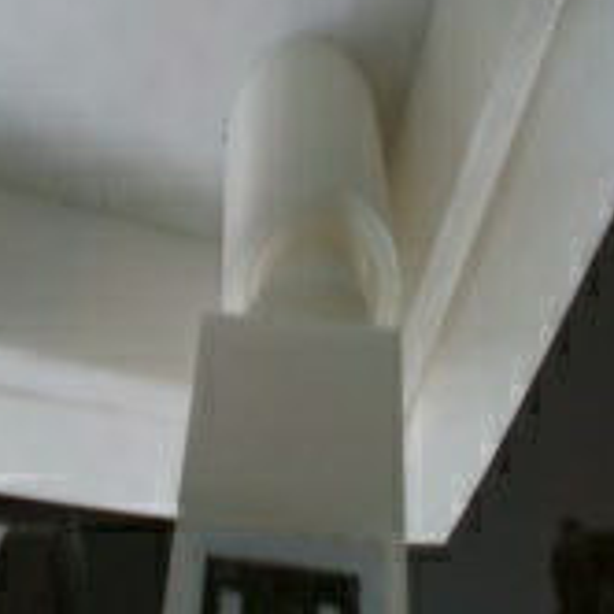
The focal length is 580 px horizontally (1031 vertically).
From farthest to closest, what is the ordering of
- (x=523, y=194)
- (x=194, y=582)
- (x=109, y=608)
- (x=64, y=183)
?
(x=109, y=608), (x=64, y=183), (x=523, y=194), (x=194, y=582)

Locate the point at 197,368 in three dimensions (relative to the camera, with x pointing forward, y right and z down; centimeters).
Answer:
(8.8, -1.7, 0.5)

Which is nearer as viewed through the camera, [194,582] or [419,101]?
[194,582]

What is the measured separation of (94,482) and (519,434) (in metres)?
0.123

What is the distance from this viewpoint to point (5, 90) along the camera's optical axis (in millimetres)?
115

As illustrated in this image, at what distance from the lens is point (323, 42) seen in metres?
0.115

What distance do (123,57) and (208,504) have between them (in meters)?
0.059

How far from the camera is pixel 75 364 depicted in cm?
11.3

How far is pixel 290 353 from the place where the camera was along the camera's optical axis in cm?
8.8

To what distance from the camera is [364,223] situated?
4.00 inches

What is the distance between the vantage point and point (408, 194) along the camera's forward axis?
11.9 cm

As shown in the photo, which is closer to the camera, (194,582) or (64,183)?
(194,582)

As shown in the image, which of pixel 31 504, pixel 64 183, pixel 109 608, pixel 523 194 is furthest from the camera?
pixel 109 608

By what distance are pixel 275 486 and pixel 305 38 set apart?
55mm

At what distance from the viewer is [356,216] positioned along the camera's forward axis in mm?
101

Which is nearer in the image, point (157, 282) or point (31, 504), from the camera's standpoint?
point (157, 282)

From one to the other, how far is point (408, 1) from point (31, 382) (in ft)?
0.280

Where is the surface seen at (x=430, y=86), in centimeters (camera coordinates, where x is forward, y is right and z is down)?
(11.3, 2.4, -2.4)

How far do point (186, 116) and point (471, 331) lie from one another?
6.3cm

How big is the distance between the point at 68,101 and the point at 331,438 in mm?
71

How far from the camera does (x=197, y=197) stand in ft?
0.427

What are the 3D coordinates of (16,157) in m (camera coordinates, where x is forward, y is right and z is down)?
(0.122, -0.062, -0.018)

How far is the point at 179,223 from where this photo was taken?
13.3cm
